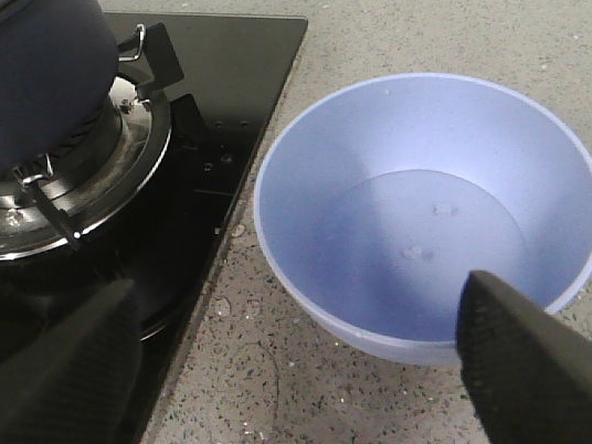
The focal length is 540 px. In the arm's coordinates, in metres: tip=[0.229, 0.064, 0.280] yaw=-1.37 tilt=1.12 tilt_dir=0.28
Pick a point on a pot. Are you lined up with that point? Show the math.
Pot: at (32, 49)
Going straight down, the gripper lands: below the picture
Offset right in the picture ≈ -0.135 m
Offset up in the picture ≈ 0.168 m
Picture right, in the arm's axes = (cos(yaw), sin(yaw)) = (cos(-1.37), sin(-1.37)) = (0.199, -0.980)
Picture up, in the arm's axes = (-sin(yaw), cos(yaw)) = (0.980, 0.199)
Move = offset right × picture right + offset up × picture up = -0.135 × (0.199, -0.980) + 0.168 × (0.980, 0.199) = (0.138, 0.166) m
New position = tip + move = (0.229, 0.064) + (0.138, 0.166) = (0.367, 0.230) m
Length of the move = √(0.138² + 0.166²) = 0.216 m
Lined up (within 0.02 m)? 0.216 ≥ 0.02, so no
